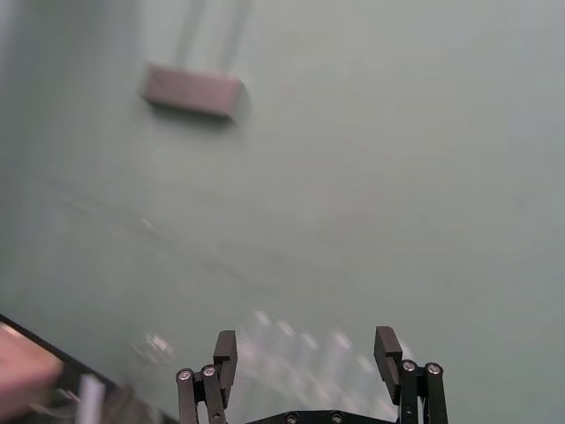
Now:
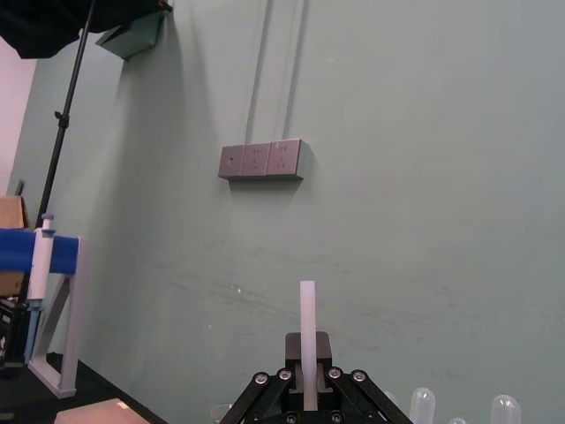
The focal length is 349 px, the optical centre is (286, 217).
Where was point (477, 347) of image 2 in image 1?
[360, 302]
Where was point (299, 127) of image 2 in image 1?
[240, 67]
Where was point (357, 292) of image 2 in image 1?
[267, 242]
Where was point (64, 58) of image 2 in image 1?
out of view
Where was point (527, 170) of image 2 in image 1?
[433, 163]
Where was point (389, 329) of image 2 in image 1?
[291, 279]
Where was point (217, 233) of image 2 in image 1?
[130, 158]
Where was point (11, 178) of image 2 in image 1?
out of view
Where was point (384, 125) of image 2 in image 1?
[324, 89]
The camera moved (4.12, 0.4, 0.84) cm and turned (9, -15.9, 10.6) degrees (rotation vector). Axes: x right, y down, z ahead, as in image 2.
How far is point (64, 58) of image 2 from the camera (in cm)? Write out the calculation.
Same point in image 1: out of view, so can't triangulate
Depth ≈ 206.0 cm
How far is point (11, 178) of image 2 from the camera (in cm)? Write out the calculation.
Same point in image 1: out of view, so can't triangulate
Depth ≈ 227.9 cm
